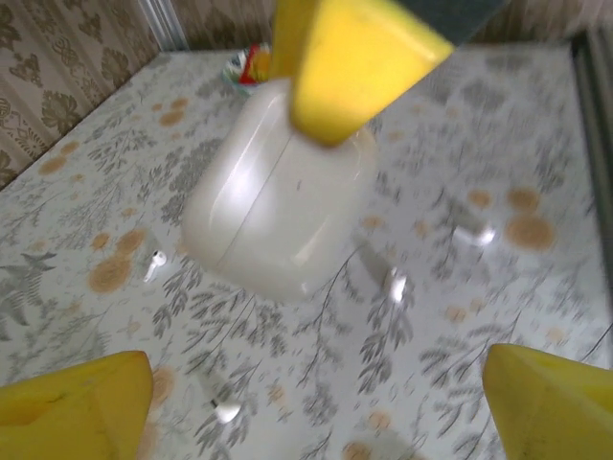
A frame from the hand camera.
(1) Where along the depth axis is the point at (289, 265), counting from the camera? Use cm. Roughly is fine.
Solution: 10 cm
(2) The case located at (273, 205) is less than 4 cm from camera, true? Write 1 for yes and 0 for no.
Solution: 0
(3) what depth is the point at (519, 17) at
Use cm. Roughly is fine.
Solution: 55 cm
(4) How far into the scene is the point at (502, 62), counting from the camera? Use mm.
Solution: 505 mm
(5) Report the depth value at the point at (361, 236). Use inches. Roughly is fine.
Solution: 14 in
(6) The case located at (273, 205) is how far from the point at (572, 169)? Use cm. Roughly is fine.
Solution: 38 cm
